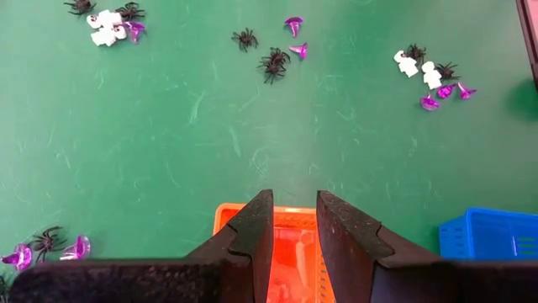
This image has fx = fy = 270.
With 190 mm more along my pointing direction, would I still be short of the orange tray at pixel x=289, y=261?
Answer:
Nope
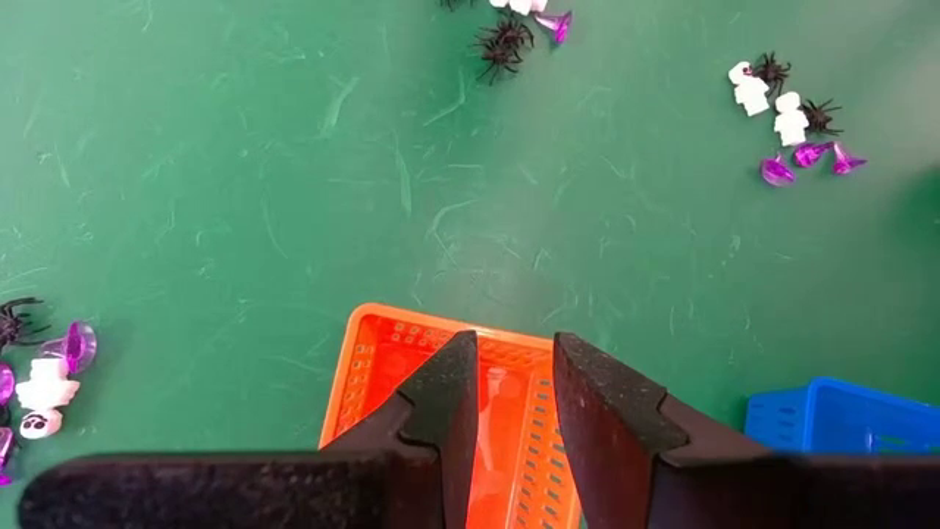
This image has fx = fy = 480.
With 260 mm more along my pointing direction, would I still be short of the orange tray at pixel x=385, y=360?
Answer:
Nope
